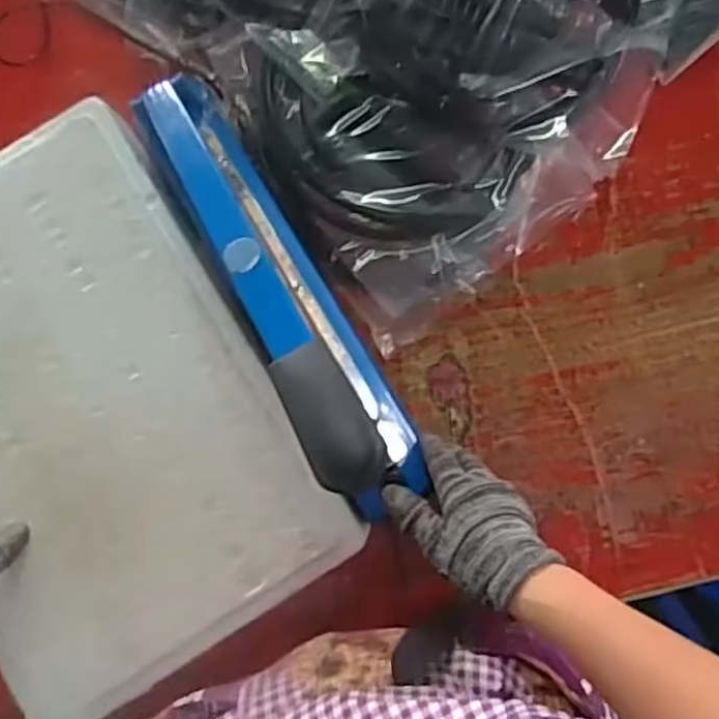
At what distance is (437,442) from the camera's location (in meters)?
0.570

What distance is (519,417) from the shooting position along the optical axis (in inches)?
25.14

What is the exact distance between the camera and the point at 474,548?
1.591ft

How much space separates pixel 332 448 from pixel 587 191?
0.367m

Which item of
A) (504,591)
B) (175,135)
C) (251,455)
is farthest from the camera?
(251,455)

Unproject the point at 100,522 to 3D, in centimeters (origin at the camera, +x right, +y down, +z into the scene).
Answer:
(-19.7, 12.2, 58.9)

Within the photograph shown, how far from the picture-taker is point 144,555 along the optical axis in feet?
1.924

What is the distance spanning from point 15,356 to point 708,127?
0.619m

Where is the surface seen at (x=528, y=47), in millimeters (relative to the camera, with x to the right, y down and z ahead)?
(143, -264, 601)

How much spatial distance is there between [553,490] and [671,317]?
18.1cm

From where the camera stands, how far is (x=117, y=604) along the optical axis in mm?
585

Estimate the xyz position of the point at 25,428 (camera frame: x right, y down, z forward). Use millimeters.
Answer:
(-259, 51, 595)

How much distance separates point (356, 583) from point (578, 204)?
0.371 meters

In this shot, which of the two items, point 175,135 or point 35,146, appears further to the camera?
point 35,146

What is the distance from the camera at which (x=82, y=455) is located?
58.8 centimetres

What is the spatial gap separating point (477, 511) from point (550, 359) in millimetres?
195

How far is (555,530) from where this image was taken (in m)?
0.628

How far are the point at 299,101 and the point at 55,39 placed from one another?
0.247m

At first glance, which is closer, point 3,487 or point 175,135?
point 175,135

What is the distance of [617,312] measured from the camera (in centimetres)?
63.8

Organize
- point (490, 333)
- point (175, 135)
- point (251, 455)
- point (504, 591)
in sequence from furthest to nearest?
point (490, 333) > point (251, 455) > point (175, 135) > point (504, 591)

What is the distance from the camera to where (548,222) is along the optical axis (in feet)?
2.098

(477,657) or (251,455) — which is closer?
(477,657)
